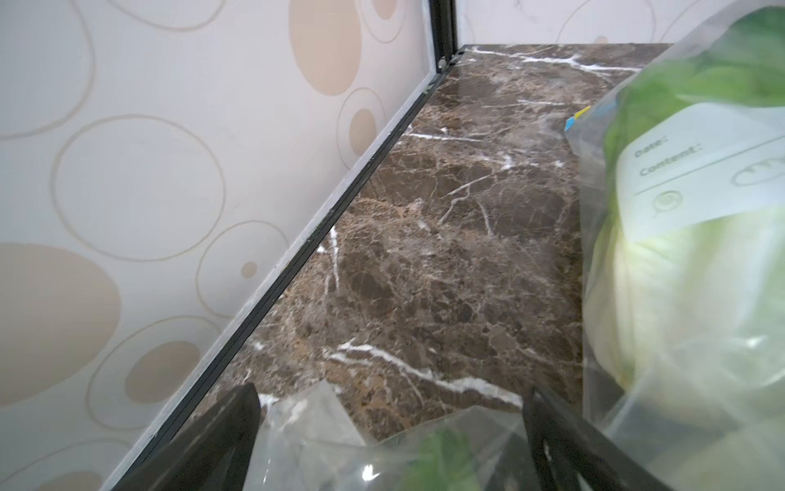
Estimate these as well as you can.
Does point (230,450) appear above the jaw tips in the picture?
No.
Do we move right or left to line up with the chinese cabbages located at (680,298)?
Right.
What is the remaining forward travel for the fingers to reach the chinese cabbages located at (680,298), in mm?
29 millimetres.
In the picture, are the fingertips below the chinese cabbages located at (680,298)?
Yes.
